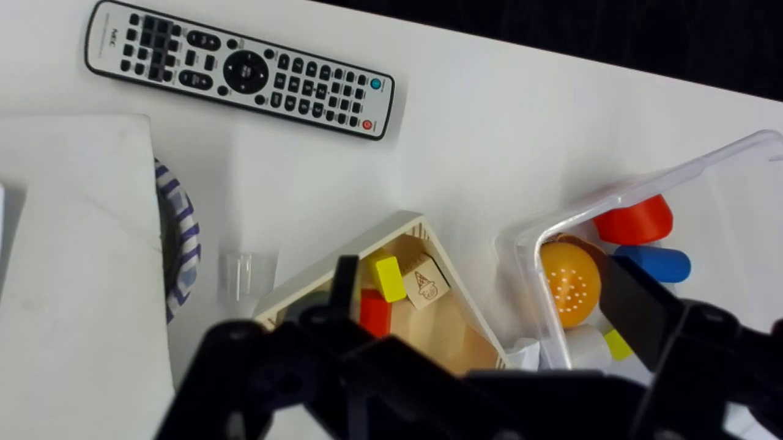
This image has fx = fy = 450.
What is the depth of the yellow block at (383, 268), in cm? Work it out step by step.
Physical size ≈ 3.8 cm
Endpoints: (376, 250), (397, 300)
Size in the image = √((397 − 376)² + (300 − 250)²) = 54 px
Distance = focal length × physical size / size in the image = 450 × 3.8 / 54 = 31.7 cm
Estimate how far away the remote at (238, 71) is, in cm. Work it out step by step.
Physical size ≈ 4.9 cm
Endpoints: (230, 104), (247, 37)
Size in the image = √((247 − 230)² + (104 − 37)²) = 69 px
Distance = focal length × physical size / size in the image = 450 × 4.9 / 69 = 32.0 cm
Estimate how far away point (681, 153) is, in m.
0.417
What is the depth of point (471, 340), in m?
0.368
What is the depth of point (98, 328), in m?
0.272
